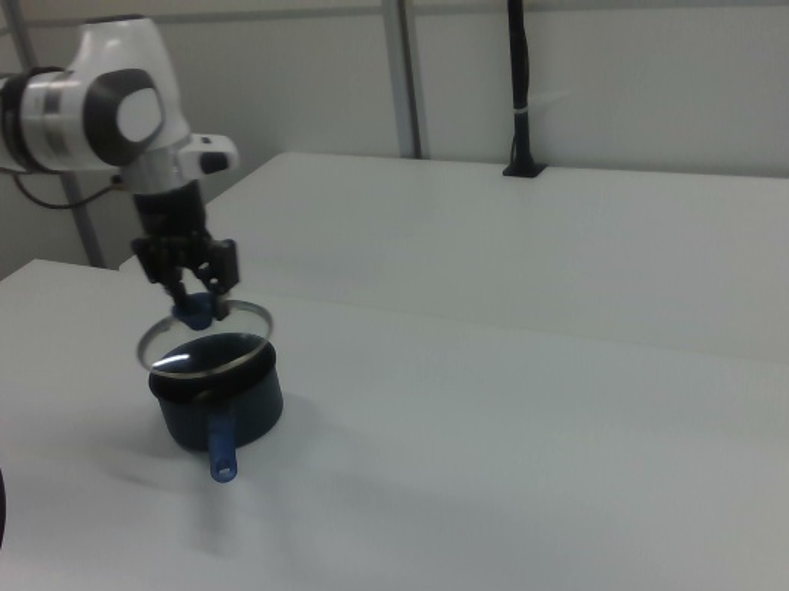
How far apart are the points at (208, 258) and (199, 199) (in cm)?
8.0
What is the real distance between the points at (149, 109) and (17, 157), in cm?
14.0
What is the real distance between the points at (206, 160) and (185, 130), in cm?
3.9
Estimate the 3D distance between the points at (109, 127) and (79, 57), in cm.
8.8
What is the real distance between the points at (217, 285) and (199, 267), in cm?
3.0
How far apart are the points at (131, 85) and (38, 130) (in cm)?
10.0
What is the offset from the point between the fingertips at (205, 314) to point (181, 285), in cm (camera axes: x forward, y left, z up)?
-0.3, 2.9, 3.5
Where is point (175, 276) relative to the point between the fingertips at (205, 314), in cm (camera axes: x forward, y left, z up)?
-0.8, 3.5, 4.6
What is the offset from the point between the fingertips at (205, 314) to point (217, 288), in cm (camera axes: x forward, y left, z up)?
-4.9, -2.4, 2.8
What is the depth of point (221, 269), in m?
1.048
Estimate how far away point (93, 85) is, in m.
0.860
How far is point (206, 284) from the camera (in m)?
1.074
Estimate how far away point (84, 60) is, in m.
0.886
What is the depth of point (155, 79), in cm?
94.0
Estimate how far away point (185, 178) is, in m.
1.000
